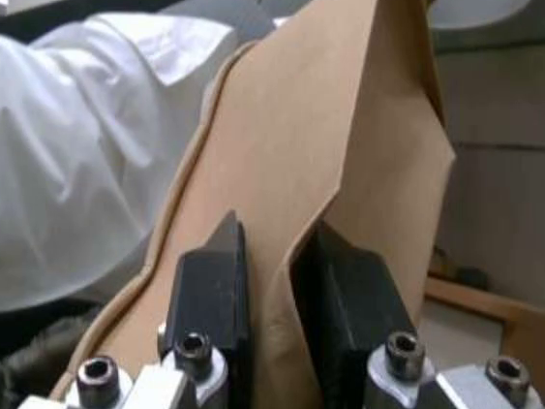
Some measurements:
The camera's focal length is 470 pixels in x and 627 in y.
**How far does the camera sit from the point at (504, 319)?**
43.3 centimeters.

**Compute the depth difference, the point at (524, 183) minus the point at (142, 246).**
24.2 centimeters.

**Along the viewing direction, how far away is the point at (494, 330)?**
43.8 centimeters.

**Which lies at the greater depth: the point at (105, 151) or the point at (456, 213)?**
The point at (456, 213).

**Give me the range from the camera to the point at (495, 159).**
79.8 centimeters.

